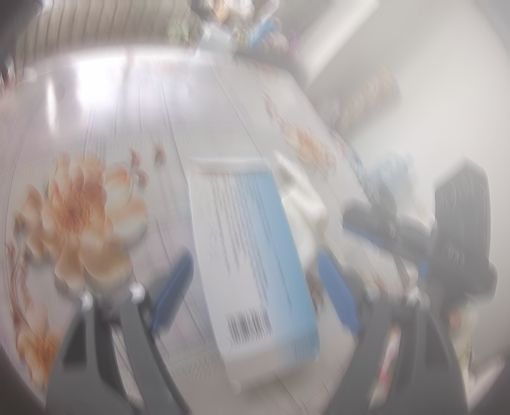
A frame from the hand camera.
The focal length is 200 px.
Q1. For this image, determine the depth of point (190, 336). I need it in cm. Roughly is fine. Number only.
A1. 11

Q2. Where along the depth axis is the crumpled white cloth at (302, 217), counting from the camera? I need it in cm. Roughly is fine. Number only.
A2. 18

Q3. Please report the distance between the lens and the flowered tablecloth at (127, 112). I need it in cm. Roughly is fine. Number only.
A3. 17

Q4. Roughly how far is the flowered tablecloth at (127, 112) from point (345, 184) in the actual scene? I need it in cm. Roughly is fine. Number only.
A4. 33

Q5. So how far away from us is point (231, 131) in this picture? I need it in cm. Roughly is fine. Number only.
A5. 23

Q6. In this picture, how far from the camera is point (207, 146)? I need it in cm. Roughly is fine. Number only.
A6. 20

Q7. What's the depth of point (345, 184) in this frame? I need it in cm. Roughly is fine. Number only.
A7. 30

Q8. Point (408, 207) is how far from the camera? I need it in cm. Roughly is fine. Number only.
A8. 133

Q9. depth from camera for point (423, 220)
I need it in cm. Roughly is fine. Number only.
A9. 123

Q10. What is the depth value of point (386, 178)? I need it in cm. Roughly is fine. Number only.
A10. 125

